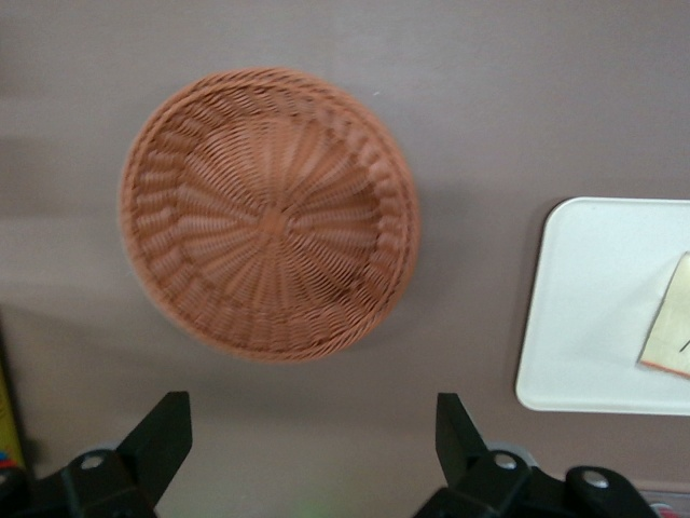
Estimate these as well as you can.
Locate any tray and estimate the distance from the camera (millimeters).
(593,314), 482mm

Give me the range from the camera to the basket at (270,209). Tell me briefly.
The basket at (270,209) lies at roughly 441mm from the camera.

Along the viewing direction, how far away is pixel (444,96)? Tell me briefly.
The range from the camera to pixel (444,96) is 411mm.

